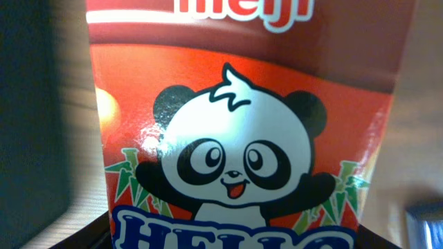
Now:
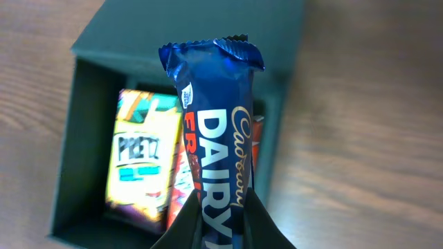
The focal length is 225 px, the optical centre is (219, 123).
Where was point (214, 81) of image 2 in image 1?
moved
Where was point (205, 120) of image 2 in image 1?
moved
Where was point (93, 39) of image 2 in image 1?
out of view
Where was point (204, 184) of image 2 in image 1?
moved
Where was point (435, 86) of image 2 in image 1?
out of view
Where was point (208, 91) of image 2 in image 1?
moved
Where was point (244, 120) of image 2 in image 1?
moved
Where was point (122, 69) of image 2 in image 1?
out of view
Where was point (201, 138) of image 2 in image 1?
moved
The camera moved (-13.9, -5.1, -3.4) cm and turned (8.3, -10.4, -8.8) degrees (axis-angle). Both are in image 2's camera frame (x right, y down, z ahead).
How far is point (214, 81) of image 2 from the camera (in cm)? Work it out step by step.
In image 1: it moved, so can't triangulate
Depth: about 7.7 cm
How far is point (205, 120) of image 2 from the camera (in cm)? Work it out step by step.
In image 1: it moved, so can't triangulate
Depth: about 7.8 cm
